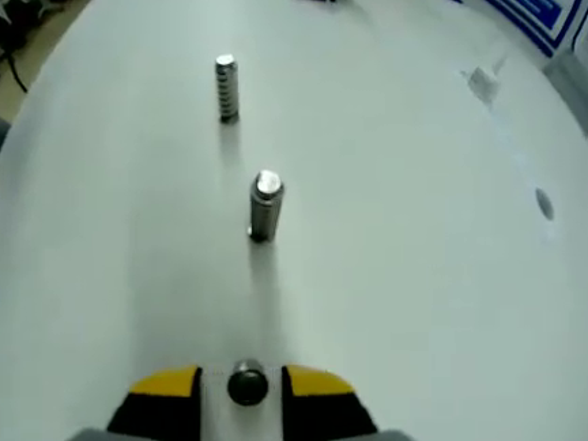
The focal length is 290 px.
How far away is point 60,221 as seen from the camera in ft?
0.511

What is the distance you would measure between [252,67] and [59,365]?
0.970ft

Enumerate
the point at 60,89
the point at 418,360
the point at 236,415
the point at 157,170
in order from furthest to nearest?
1. the point at 60,89
2. the point at 157,170
3. the point at 418,360
4. the point at 236,415

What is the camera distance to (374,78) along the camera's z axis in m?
0.269

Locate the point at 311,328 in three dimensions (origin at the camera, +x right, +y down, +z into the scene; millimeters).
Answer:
(11, 61, 155)

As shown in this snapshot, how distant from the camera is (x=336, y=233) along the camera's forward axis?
18.4 centimetres

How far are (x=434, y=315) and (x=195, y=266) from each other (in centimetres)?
15.9

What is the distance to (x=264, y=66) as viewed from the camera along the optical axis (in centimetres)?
25.2

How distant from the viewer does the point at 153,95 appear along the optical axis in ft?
0.715

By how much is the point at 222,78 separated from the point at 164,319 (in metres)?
0.158

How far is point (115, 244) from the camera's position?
0.514 ft

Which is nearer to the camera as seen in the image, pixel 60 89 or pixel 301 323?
pixel 301 323

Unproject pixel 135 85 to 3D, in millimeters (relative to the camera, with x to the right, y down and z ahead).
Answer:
(-147, -135, 223)

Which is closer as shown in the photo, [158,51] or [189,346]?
[189,346]

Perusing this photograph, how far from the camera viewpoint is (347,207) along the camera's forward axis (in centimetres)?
19.3

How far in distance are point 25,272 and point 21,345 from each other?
5.4cm

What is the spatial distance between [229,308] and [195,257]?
0.037m

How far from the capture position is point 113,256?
153 mm

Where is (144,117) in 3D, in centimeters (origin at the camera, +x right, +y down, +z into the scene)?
(-12.1, -8.9, 20.5)

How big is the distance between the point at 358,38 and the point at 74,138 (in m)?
0.343

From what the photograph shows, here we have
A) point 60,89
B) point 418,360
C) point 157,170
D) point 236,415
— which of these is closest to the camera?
point 236,415

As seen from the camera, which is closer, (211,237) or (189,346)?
(189,346)

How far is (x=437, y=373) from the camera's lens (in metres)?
0.153
